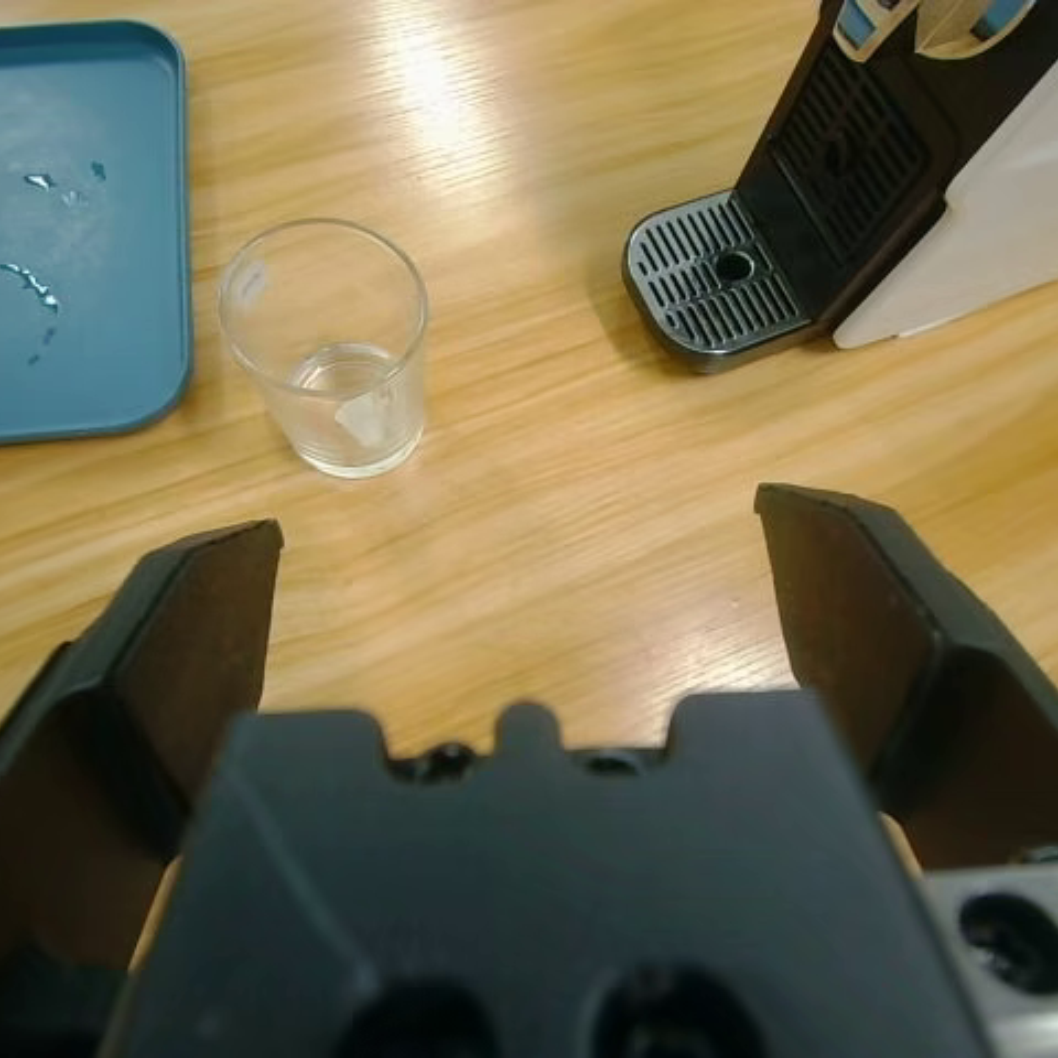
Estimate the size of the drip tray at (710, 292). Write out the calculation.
True size: about 8.6 cm
Opposite edges: (666, 209), (749, 358)
Size in the image = sqrt((749 - 666)^2 + (358 - 209)^2) = 171 px
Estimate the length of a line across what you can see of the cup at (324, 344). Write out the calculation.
True size: about 9.8 cm
Opposite edges: (324, 219), (324, 470)
Size in the image = 470 - 219 = 251 px
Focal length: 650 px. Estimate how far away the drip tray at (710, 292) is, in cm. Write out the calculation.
Depth = focal length * true size / size in the image = 650 * 8.6 / 171 = 32.7 cm
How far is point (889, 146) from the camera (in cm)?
24.6
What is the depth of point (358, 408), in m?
0.243
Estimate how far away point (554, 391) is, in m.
0.324
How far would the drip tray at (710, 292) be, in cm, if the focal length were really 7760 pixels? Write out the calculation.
Depth = focal length * true size / size in the image = 7760 * 8.6 / 171 = 390.3 cm
